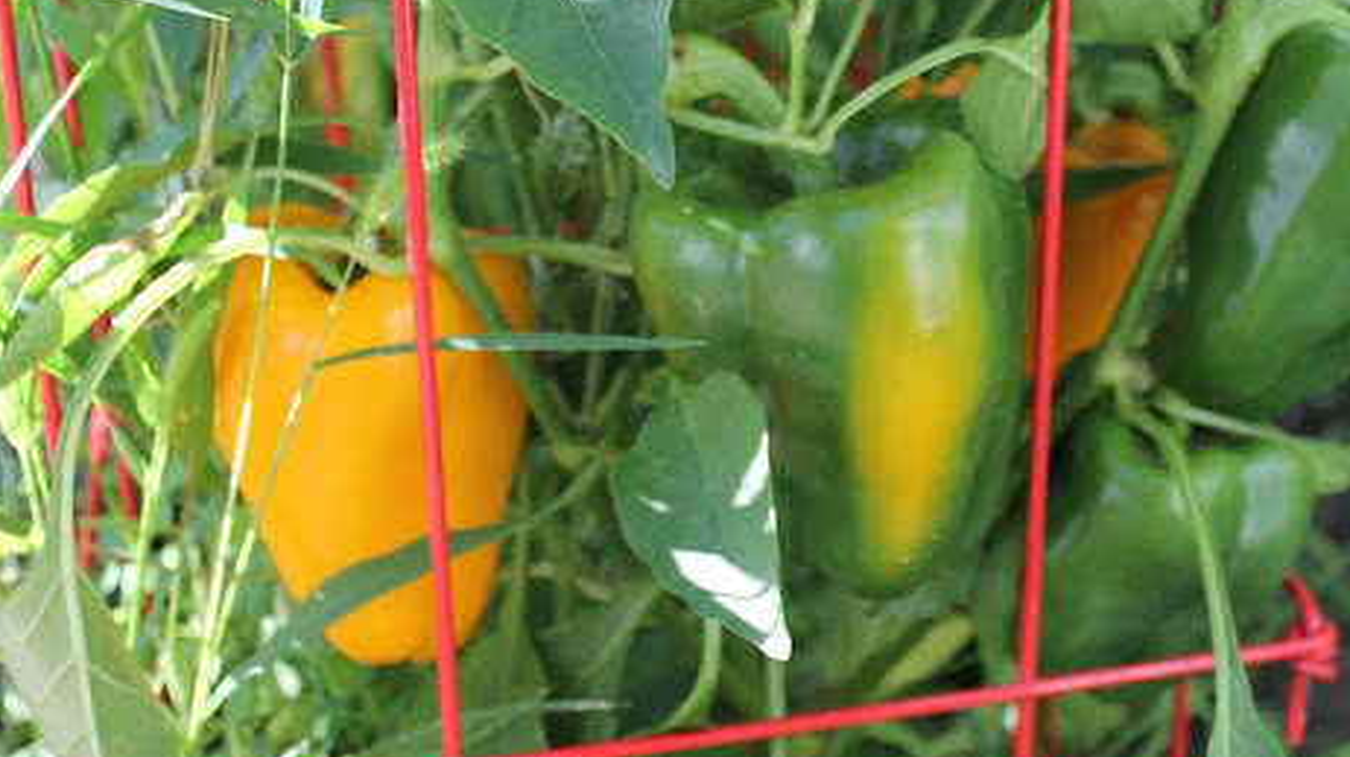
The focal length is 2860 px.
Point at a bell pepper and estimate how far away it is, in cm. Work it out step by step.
Position in the image: (860, 346)
Endpoints: (807, 194), (930, 568)
Size in the image = sqrt((930 - 807)^2 + (568 - 194)^2) = 394 px
True size ≈ 9.4 cm
Depth = focal length * true size / size in the image = 2860 * 9.4 / 394 = 68.2 cm
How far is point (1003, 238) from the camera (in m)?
0.690
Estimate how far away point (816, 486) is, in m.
0.699
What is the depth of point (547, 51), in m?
0.533
